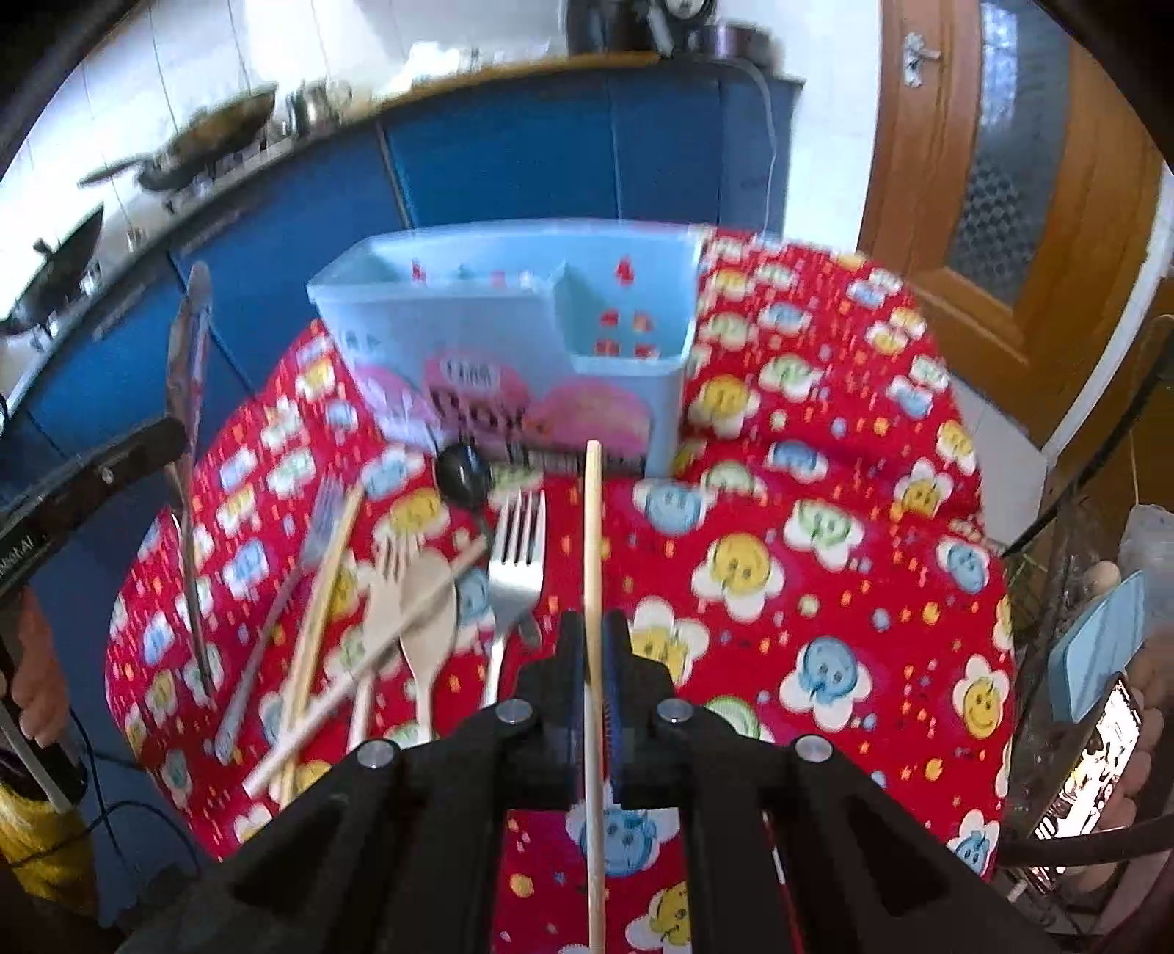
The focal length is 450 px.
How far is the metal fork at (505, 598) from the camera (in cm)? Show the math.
Actual size ≈ 2.2 cm
Edges: (488, 597), (537, 600)
Size in pixels = sqrt((537 - 488)^2 + (600 - 597)^2) = 49 px
Distance from the camera = focal length * actual size / size in pixels = 450 * 2.2 / 49 = 20.2 cm
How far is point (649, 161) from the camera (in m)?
0.800
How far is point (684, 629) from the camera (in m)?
0.177
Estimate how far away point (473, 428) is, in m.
0.224
